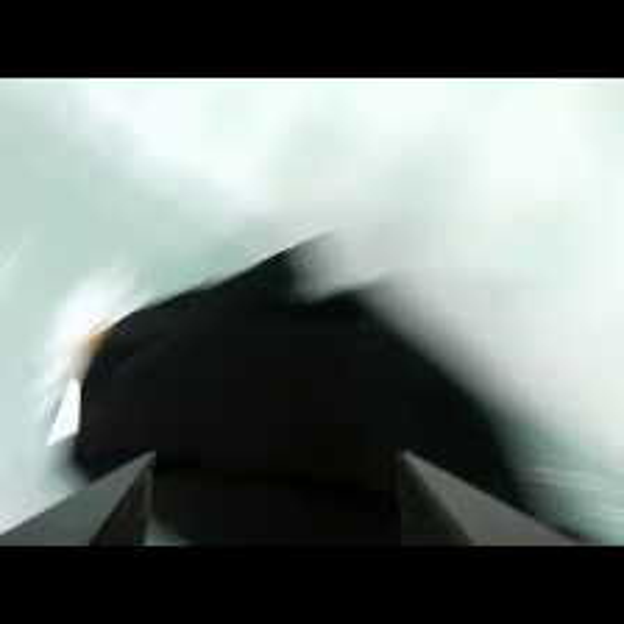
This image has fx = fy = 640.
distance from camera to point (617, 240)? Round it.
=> 29cm
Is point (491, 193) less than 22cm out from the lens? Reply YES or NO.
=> NO
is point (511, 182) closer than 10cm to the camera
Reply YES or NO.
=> NO
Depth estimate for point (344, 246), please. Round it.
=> 37cm
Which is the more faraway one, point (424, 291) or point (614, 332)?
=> point (424, 291)
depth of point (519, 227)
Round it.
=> 32cm
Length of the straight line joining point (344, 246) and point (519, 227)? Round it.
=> 10cm
